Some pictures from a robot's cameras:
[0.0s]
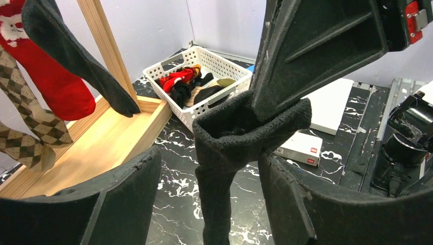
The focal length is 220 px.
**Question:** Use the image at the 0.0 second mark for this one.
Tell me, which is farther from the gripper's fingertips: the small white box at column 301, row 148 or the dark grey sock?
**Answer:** The small white box.

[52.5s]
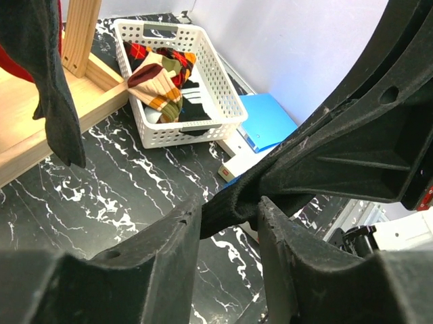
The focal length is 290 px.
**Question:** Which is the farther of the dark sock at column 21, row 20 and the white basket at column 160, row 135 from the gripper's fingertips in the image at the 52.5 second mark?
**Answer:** The white basket.

